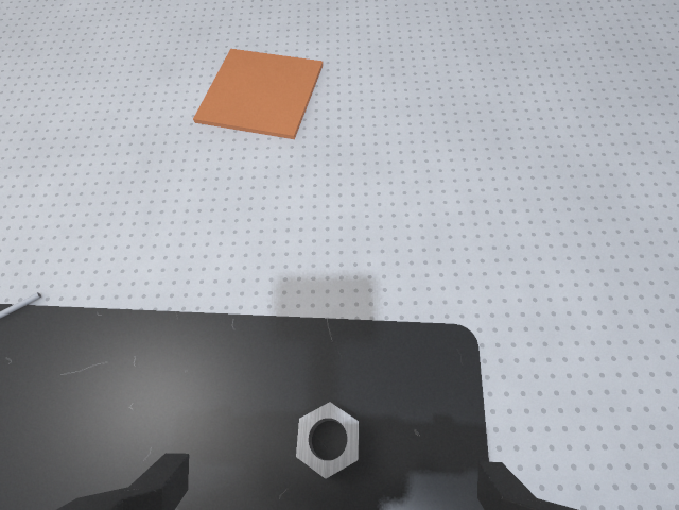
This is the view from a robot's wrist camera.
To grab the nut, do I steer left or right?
left

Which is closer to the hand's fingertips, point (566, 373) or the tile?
point (566, 373)

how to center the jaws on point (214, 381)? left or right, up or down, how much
left by 7.3 centimetres / up by 0.7 centimetres

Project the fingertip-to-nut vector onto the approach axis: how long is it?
about 6.5 centimetres

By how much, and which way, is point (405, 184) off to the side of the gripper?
right by 5.2 centimetres

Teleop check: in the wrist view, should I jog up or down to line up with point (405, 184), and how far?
up by 13.7 centimetres

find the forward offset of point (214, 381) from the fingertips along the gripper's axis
about 9.7 centimetres

